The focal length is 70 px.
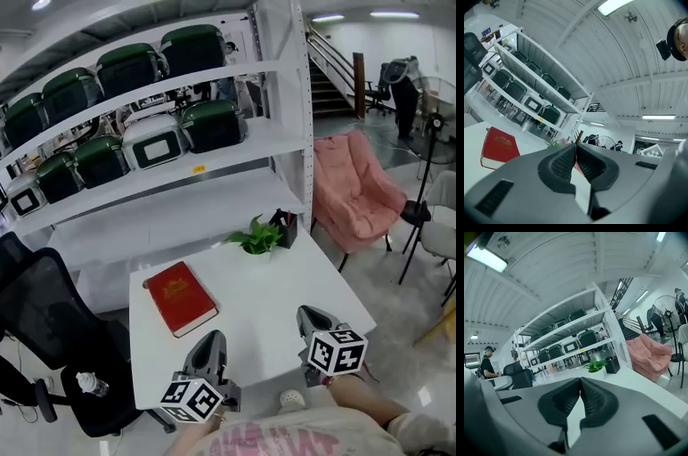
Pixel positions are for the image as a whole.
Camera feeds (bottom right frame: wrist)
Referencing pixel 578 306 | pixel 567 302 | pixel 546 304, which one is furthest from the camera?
pixel 546 304

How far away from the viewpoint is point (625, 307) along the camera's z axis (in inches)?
169.47

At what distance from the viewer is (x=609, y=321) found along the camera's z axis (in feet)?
4.082

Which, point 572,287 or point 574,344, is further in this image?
point 572,287

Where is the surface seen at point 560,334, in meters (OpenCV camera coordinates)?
(-0.317, -0.188, 1.371)

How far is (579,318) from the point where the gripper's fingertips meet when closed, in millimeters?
948

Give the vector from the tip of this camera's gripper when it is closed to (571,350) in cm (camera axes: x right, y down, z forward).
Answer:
(-7.8, 6.2, 102.0)

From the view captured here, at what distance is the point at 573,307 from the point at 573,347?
841 millimetres

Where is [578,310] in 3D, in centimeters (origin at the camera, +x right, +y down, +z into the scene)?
(4.5, -58.7, 108.9)

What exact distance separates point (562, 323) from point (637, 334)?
182.04 inches

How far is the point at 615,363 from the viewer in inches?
18.12

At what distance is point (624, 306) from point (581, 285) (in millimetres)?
4579

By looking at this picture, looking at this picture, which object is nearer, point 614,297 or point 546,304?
point 546,304

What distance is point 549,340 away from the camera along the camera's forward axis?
1446 mm

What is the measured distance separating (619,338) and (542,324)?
160.5 cm

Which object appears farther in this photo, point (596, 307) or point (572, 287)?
point (572, 287)

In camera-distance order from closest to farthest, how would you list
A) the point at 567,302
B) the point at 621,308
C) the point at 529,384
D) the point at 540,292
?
the point at 529,384 → the point at 567,302 → the point at 540,292 → the point at 621,308

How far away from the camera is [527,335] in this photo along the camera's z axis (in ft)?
5.419

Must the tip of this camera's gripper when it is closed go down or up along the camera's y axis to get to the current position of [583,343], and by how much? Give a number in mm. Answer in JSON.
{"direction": "up", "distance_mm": 64}

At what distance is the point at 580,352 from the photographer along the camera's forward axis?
37.01 inches

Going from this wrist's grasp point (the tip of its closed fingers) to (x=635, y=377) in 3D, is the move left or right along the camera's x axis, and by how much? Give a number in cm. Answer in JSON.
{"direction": "right", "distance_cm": 36.2}

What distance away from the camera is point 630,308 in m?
4.210

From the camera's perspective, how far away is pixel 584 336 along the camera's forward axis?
3.506 feet

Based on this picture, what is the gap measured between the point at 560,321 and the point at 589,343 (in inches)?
26.08

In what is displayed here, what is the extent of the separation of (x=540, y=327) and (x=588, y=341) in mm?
1268

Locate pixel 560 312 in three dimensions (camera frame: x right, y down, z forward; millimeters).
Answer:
(-342, -661, 1317)

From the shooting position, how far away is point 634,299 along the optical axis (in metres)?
3.250
